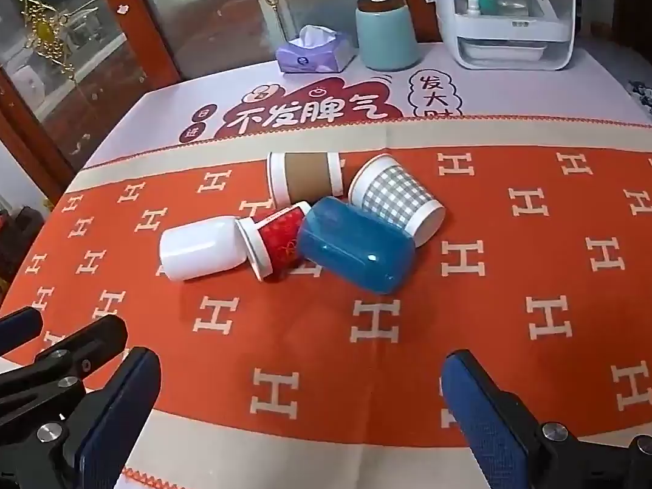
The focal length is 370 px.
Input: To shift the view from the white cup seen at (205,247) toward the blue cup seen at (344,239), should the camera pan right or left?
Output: right
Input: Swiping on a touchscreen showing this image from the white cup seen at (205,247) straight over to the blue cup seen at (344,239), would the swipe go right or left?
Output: right
